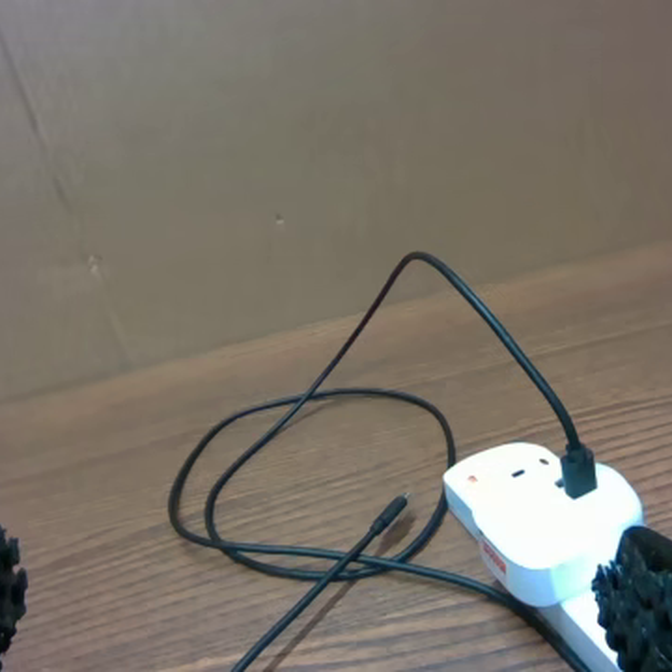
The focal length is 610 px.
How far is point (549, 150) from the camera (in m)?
0.60
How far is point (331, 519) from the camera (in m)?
0.37
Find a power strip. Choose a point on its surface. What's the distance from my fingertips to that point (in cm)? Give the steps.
Where the fingertips would meet: pixel (320, 556), depth ~ 9.5 cm
Power strip: pixel (547, 534), depth ~ 25.4 cm
Forward = object depth - fingertip depth = 25.4 - 9.5 = 15.9 cm
Right of the fingertips ~ 9.5 cm
Down from the fingertips ~ 5.0 cm
Straight-line distance = sqrt(forward**2 + right**2 + down**2) = sqrt(15.9**2 + 9.5**2 + 5.0**2) = 19.2 cm
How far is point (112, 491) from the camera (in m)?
0.45
